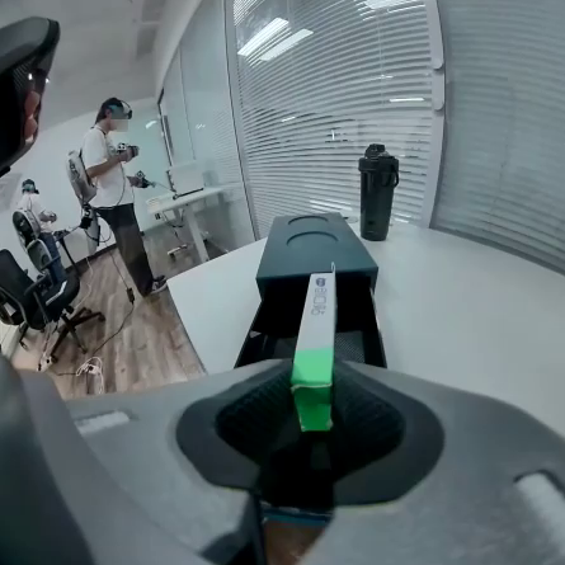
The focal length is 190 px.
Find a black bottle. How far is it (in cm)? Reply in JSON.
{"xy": [375, 194], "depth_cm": 38.4}
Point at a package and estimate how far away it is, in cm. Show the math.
Pixel: (316, 328)
Opposite edges: (296, 348), (334, 350)
Size in pixels = √((334 − 296)² + (350 − 348)²) = 38 px
Physical size ≈ 2.3 cm
Distance = focal length × physical size / size in pixels = 190 × 2.3 / 38 = 11.5 cm
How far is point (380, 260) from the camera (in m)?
0.37
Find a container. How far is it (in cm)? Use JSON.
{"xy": [311, 245], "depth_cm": 28.8}
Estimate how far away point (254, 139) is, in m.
0.92
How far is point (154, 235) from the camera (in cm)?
312.4
